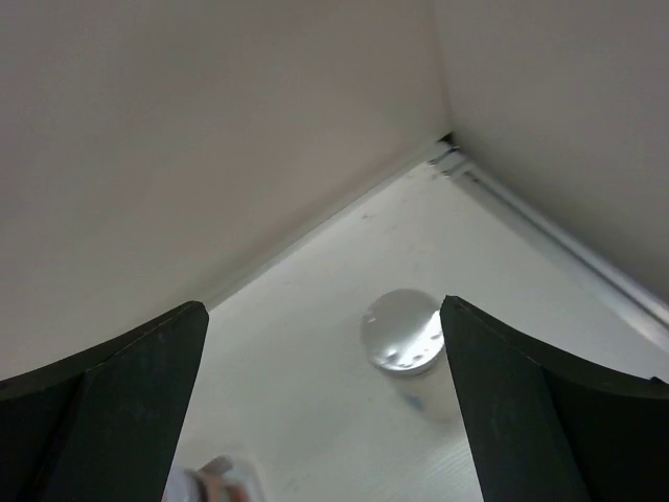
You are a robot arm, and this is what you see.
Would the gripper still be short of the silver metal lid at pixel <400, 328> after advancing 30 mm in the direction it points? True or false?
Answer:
true
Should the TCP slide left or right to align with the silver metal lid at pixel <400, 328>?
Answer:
right
